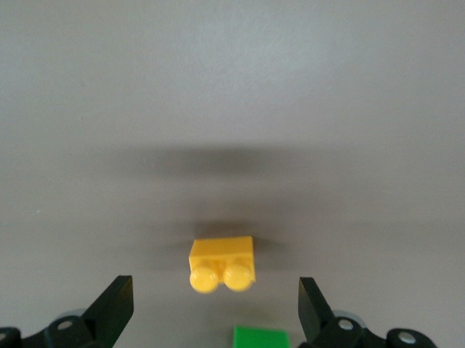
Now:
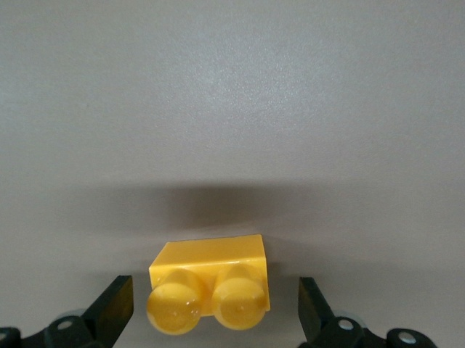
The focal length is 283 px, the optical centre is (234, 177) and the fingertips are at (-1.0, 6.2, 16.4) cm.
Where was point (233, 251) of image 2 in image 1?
[234, 248]
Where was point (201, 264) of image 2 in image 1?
[217, 256]
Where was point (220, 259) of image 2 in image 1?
[227, 253]
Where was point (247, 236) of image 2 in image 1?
[243, 237]
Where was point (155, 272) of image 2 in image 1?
[192, 260]
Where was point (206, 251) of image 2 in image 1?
[219, 247]
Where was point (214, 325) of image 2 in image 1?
[225, 289]
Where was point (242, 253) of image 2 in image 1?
[239, 249]
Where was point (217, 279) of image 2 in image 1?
[226, 264]
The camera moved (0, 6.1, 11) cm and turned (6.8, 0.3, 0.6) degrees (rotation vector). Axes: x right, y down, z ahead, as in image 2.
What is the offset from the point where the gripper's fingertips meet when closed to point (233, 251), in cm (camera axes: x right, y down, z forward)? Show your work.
Match in image 1: (234, 248)
Lens distortion: small
Corrected for the turn = (234, 248) rotated by (-6.8, -0.3, -0.6) degrees = (233, 285)
Shift in y = 285 - 251 = 34 px
Pixels from centre = 285 - 177 = 108 px
Depth = (focal length * move down - pixels from centre * move ahead) / shift = (283 * 6.1 - 108 * 11) / 34 = (1726.3 - 1188) / 34 = 538.3 / 34 = 15.8 cm
Right of the camera = (x - centre x) * depth / focal length = (233 - 234) * 15.8 / 283 = -0.1 cm
Down from the camera = (y - centre y) * depth / focal length = (251 - 177) * 15.8 / 283 = 4.1 cm
From the fingertips = (right, down, depth) - fingertips = (-0.1, 4.1, 15.8) - (-1.0, 6.2, 16.4) = (0.9, -2.1, -0.6) cm
Is that point where the fingertips would close? no
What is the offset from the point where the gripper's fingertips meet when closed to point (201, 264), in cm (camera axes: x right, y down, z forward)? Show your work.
Match in image 1: (217, 256)
Lens distortion: small
Corrected for the turn = (217, 256) rotated by (-6.8, -0.3, -0.6) degrees = (216, 294)
Shift in y = 294 - 264 = 30 px
Pixels from centre = 294 - 177 = 117 px
Depth = (focal length * move down - pixels from centre * move ahead) / shift = (283 * 6.1 - 117 * 11) / 30 = (1726.3 - 1287) / 30 = 439.3 / 30 = 14.6 cm
Right of the camera = (x - centre x) * depth / focal length = (201 - 234) * 14.6 / 283 = -1.7 cm
Down from the camera = (y - centre y) * depth / focal length = (264 - 177) * 14.6 / 283 = 4.5 cm
From the fingertips = (right, down, depth) - fingertips = (-1.7, 4.5, 14.6) - (-1.0, 6.2, 16.4) = (-0.7, -1.7, -1.8) cm
Is that point where the fingertips would close? maybe
